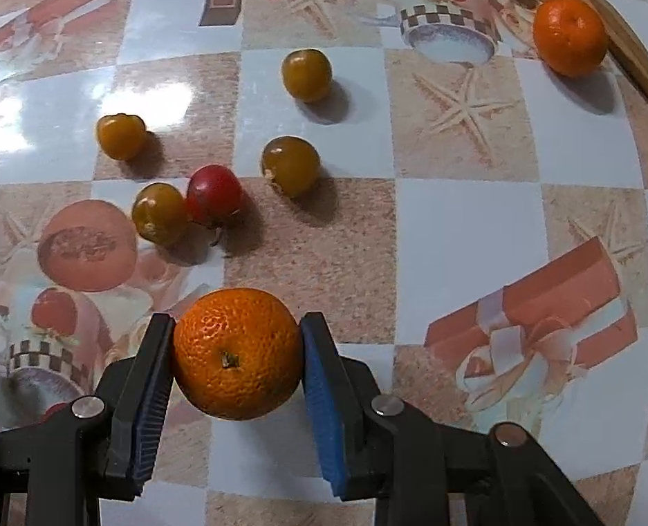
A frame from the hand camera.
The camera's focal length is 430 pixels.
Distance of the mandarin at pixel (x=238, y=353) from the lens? Approx. 10.2 cm.
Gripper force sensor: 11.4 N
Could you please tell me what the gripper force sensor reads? The gripper force sensor reads 11.4 N.
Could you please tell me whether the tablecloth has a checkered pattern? Yes, the tablecloth has a checkered pattern.
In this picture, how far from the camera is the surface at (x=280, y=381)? Approx. 10.5 cm.
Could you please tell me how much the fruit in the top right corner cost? Sorry, I can't tell its price from a photo.
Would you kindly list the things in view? I can see two orange citrus fruits, several small round fruits in red and yellowish-brown, a black gripper with blue pads, a patterned tablecloth and part of a wooden object at the edge.
